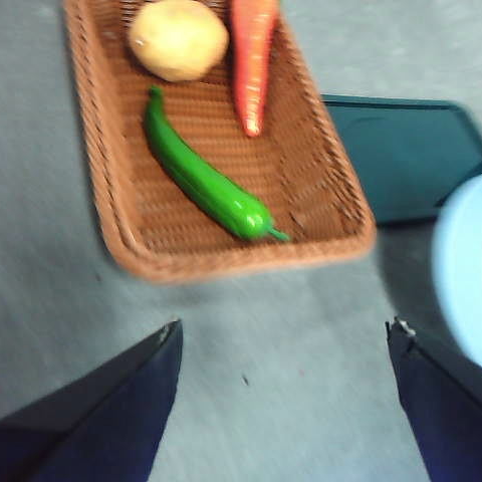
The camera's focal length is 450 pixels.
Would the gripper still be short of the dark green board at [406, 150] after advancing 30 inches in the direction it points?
no
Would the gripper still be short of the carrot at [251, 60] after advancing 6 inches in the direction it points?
yes
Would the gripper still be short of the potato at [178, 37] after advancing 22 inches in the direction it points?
no
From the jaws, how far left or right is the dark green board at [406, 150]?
5 inches right
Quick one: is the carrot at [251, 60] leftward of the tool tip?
yes
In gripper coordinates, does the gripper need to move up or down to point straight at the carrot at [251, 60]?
up
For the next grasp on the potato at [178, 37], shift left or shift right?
left
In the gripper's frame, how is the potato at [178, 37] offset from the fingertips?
3 inches left, 4 inches up, 11 inches forward
